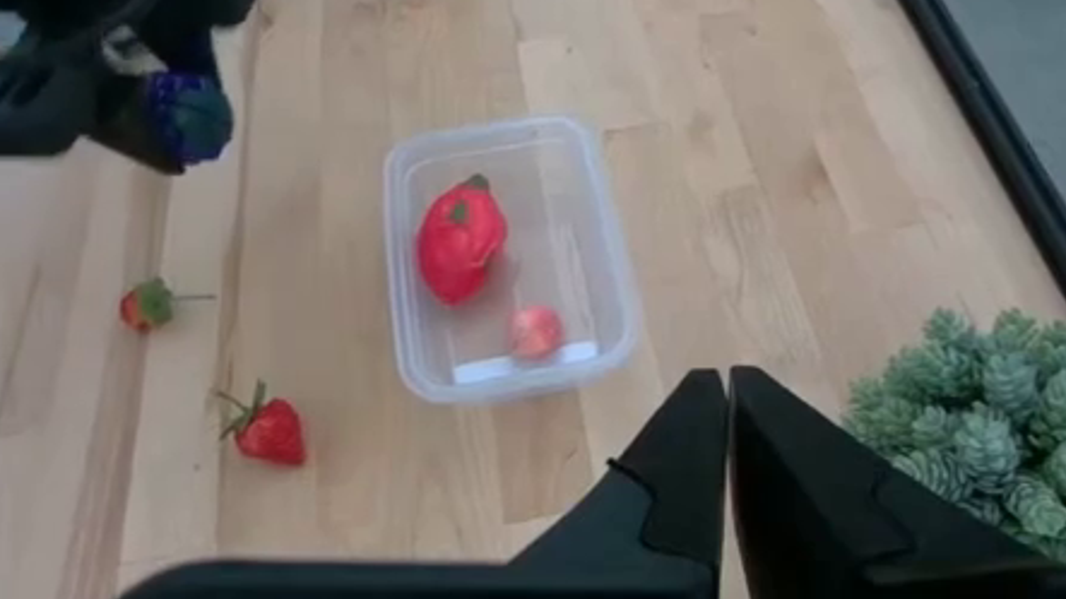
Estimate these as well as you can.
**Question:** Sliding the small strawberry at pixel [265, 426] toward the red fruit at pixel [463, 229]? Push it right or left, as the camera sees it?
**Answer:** Right

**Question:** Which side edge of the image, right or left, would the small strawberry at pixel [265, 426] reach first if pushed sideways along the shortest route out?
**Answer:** Left

